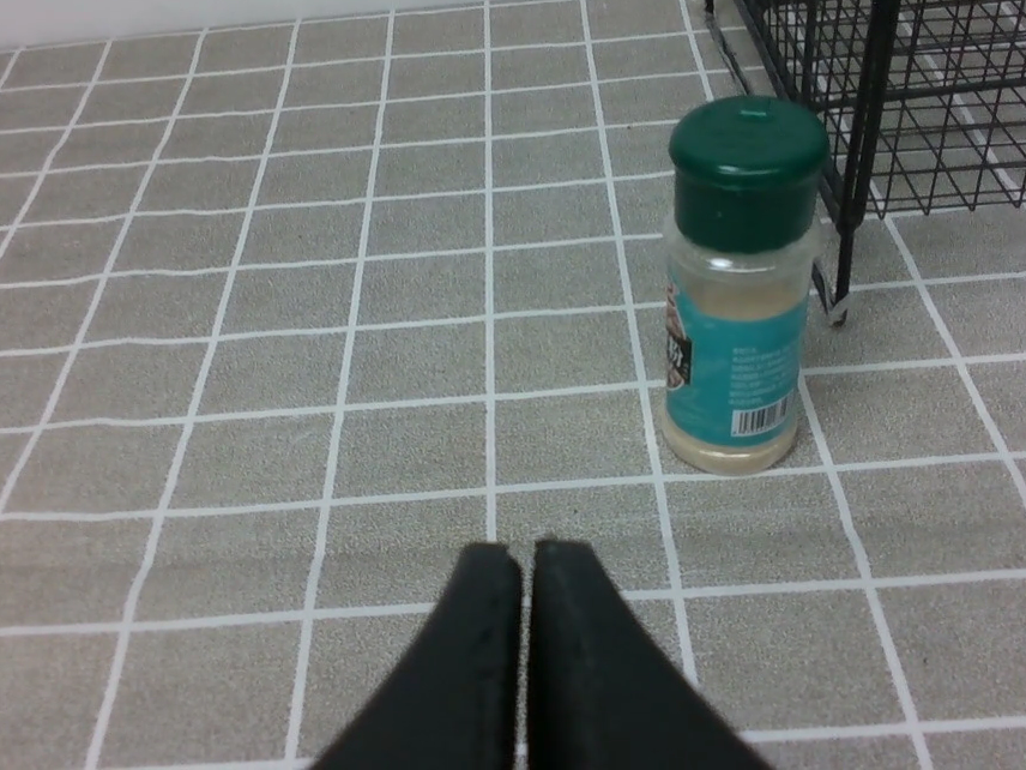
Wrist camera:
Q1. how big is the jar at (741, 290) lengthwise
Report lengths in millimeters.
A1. 106 millimeters.

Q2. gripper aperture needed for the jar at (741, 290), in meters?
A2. 0.035 meters.

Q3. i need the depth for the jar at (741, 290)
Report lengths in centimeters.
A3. 26.8 centimeters.

